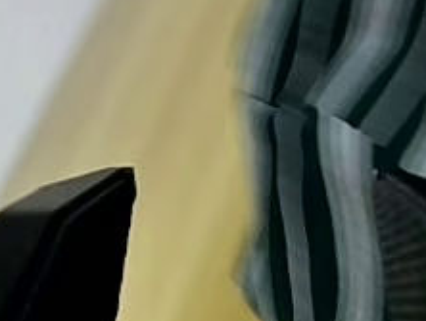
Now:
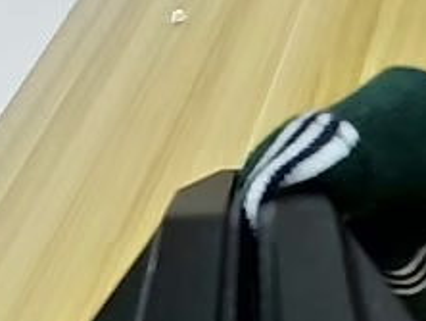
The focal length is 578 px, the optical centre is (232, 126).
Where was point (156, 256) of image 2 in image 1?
on the gripper
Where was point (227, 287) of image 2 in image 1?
on the gripper
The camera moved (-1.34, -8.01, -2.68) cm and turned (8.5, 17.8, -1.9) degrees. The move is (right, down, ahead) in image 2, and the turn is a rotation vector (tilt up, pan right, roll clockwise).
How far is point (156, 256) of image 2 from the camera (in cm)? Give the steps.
In image 1: it moves with the camera, so can't triangulate
Depth by eye ≈ 7.3 cm
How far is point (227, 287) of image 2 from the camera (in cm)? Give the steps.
In image 1: it moves with the camera, so can't triangulate
Depth by eye ≈ 6.9 cm
